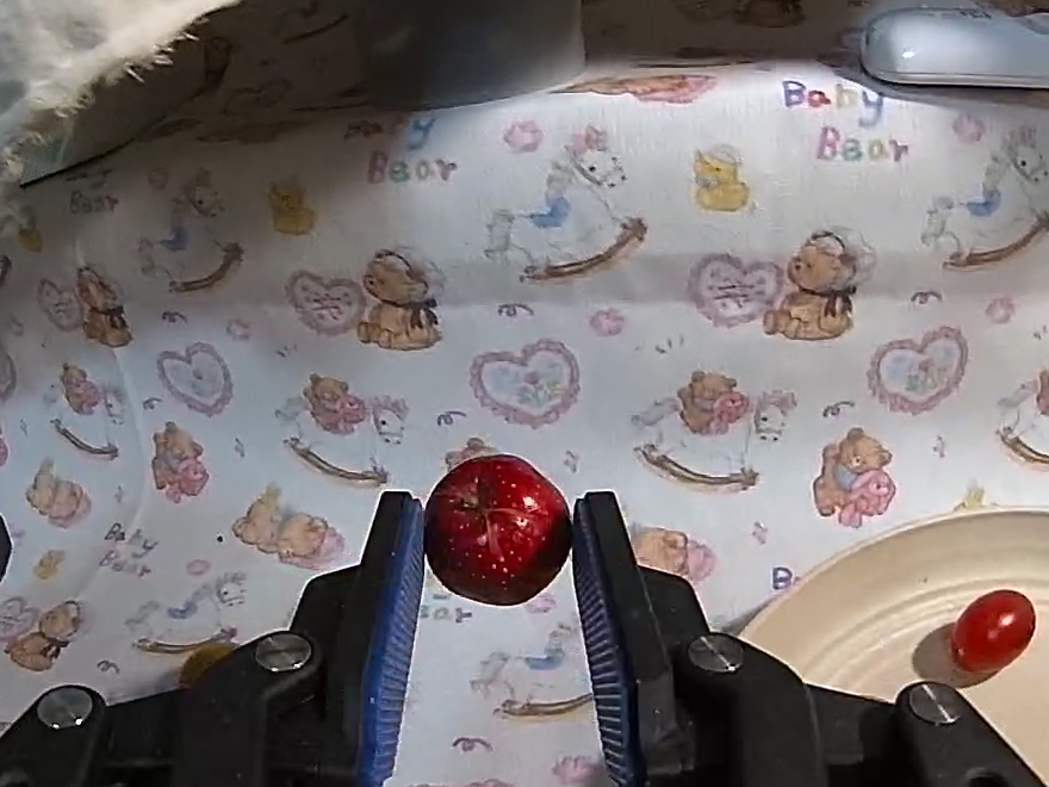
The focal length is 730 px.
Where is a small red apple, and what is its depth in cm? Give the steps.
Pixel: (494, 518)
Edge pixels: (442, 479), (547, 584)
Apparent span = √((547 − 442)² + (584 − 479)²) = 148 px
True span ≈ 2.6 cm
Distance = focal length × true span / apparent span = 730 × 2.6 / 148 = 12.8 cm
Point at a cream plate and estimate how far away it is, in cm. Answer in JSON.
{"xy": [864, 625], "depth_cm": 17.1}
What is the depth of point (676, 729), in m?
0.07
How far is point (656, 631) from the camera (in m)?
0.09
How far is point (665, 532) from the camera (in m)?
0.23
